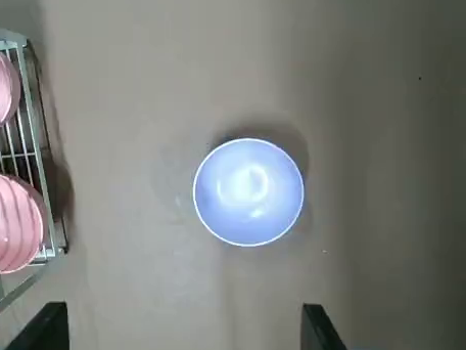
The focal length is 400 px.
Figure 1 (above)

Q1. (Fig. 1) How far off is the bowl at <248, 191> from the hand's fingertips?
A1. 38.7 cm

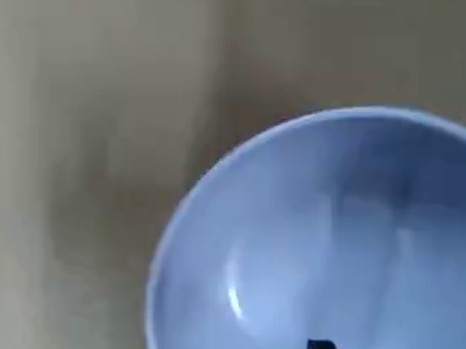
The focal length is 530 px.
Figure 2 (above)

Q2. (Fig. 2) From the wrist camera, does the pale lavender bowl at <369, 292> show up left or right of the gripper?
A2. Right

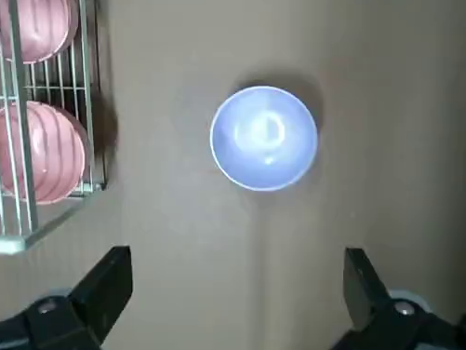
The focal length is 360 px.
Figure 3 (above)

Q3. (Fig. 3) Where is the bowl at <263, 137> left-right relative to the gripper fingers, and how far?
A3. Right by 0.8 cm

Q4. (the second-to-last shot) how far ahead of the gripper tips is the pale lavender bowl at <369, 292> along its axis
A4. 6.3 cm

